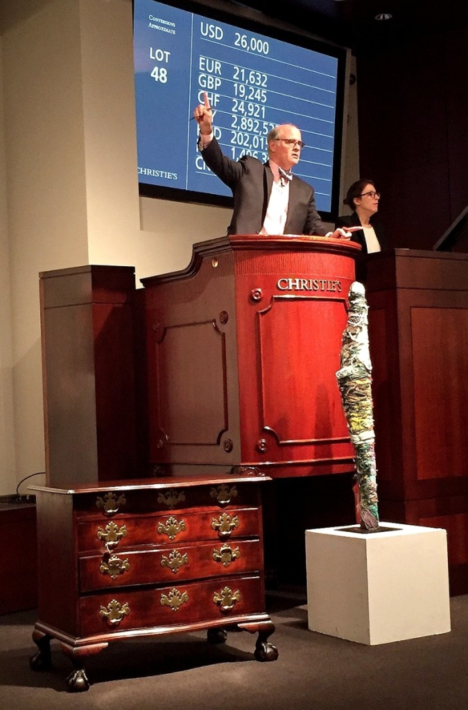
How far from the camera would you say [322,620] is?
4.04 m

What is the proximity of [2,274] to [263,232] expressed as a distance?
2.05m

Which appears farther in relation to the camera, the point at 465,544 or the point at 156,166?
the point at 156,166

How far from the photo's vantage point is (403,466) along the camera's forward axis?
462cm

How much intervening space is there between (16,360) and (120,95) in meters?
1.64

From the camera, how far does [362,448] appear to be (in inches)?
157

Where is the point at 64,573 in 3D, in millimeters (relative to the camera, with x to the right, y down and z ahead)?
(-560, 724, 3447)

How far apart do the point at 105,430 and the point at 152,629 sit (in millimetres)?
1352

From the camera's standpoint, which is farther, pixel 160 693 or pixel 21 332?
pixel 21 332

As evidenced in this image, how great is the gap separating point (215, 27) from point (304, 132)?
1065 mm

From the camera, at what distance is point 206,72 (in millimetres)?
6676

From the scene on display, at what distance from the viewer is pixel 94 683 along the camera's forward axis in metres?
3.39

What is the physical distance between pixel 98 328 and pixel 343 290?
117cm

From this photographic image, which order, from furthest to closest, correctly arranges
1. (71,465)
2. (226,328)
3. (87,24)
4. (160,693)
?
(87,24)
(71,465)
(226,328)
(160,693)

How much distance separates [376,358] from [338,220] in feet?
4.43

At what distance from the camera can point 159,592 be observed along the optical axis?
349cm

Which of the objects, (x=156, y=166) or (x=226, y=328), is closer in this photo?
(x=226, y=328)

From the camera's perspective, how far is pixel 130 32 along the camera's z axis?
609 cm

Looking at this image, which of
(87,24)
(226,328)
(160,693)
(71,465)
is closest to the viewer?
(160,693)

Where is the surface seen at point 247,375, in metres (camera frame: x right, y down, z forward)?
(0.05, 0.08, 3.94)

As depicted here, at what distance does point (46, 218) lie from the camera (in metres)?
5.90

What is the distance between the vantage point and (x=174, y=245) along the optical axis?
633cm

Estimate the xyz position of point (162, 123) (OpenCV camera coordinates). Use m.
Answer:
(-0.43, -1.41, 6.33)
